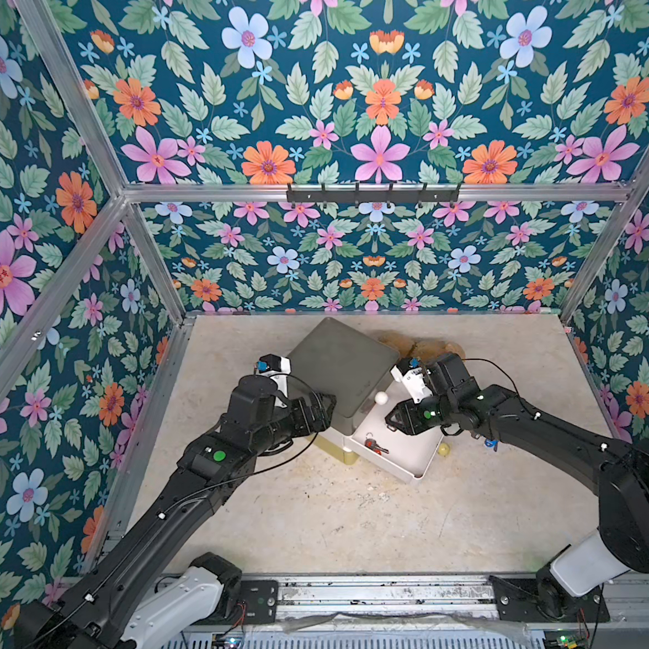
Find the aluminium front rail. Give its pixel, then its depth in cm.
(334, 616), 74.0 cm
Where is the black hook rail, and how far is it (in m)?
(324, 195), 0.940 m
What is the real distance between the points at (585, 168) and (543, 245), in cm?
21.5
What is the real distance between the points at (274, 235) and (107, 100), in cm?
43.1
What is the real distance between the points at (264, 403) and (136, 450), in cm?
62.5
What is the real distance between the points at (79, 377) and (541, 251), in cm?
117.1
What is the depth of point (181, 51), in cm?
74.5
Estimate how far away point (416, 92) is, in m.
0.801
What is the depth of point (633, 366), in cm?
97.7
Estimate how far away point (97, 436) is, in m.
0.906
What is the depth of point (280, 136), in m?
0.864
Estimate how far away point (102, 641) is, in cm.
39.6
